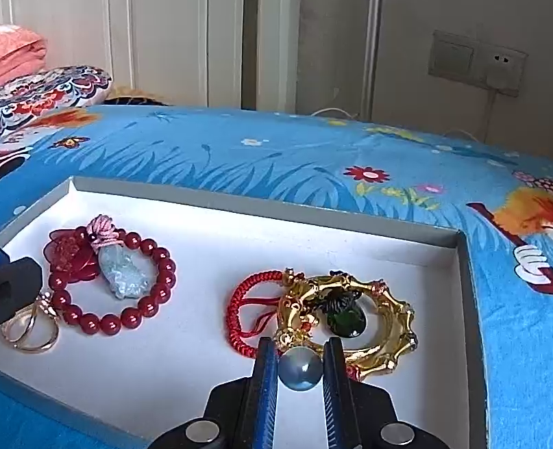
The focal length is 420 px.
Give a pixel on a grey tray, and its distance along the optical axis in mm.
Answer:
(468, 316), 196 mm

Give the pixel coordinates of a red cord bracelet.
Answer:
(248, 311)

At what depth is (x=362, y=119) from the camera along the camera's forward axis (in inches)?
29.54

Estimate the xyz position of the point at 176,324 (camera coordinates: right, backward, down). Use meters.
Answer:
(-0.054, -0.220, 0.053)

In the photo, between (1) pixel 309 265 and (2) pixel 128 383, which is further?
(1) pixel 309 265

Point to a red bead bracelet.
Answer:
[133,303]

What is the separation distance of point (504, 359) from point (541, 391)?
0.029 m

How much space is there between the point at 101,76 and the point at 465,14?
2.415 ft

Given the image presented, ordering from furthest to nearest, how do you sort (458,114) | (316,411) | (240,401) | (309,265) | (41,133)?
(458,114), (41,133), (309,265), (316,411), (240,401)

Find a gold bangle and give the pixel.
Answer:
(365, 324)

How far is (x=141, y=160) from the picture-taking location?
0.403 metres

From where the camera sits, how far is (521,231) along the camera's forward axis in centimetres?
30.6

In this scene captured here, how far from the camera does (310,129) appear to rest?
464 millimetres

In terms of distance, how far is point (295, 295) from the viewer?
221 millimetres

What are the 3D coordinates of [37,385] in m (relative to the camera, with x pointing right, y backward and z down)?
(-0.124, -0.181, 0.080)

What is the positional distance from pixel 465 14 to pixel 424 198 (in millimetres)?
506

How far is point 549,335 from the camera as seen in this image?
21.2 centimetres

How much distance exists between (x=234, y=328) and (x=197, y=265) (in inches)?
2.33

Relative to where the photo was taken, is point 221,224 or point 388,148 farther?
point 388,148

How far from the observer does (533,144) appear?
2.228ft

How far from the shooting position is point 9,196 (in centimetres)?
34.8
